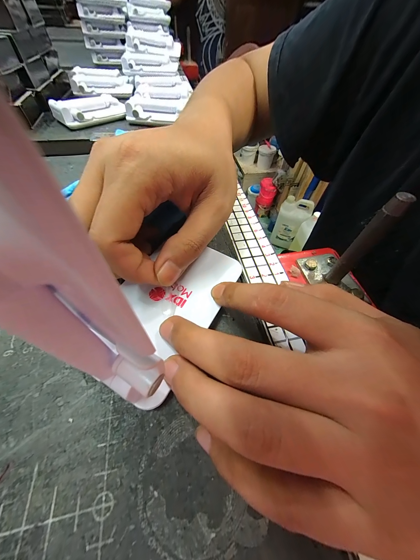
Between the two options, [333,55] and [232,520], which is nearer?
[232,520]

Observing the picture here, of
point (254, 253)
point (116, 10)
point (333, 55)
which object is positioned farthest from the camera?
point (116, 10)

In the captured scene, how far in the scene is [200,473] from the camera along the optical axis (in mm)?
86

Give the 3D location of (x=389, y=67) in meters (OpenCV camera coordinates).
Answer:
(0.150, -0.178, 0.162)

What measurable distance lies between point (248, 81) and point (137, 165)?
0.25 metres

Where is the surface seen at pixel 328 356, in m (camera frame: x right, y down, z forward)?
(0.048, 0.031, 0.078)

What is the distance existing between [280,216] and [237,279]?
3.735 feet

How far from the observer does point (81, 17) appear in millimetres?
483

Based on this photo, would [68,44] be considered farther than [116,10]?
Yes

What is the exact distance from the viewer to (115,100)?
0.31 meters

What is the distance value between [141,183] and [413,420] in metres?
0.14

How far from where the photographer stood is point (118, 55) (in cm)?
54.5

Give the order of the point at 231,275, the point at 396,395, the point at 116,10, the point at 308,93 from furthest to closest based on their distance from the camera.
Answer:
1. the point at 116,10
2. the point at 308,93
3. the point at 231,275
4. the point at 396,395

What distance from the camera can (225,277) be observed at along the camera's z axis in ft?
0.46

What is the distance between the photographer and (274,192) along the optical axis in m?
1.29

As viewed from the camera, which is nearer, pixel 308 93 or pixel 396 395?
pixel 396 395

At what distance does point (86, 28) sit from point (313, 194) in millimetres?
1070

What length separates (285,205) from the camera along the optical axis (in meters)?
1.10

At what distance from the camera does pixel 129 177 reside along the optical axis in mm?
89

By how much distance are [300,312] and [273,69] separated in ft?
0.96

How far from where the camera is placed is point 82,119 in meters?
0.28

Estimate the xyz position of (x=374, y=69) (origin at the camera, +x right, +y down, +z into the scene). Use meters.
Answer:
(0.143, -0.182, 0.168)
